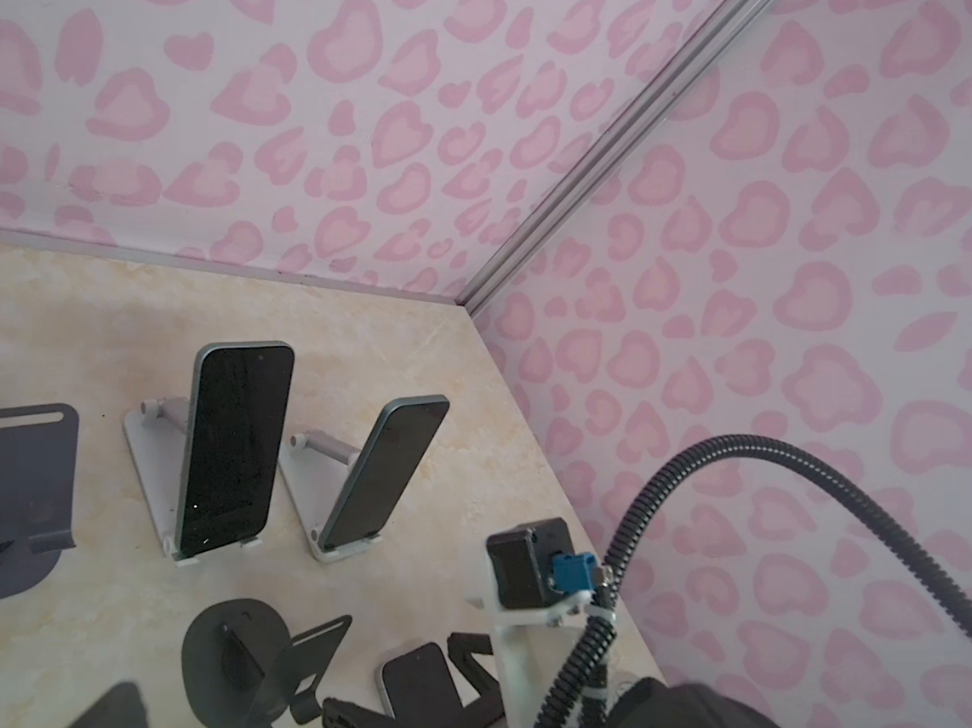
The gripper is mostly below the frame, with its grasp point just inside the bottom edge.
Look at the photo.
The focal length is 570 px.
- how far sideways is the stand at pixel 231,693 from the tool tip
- 119 millimeters to the left
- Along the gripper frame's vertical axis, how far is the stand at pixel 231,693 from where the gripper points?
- 258 millimeters down
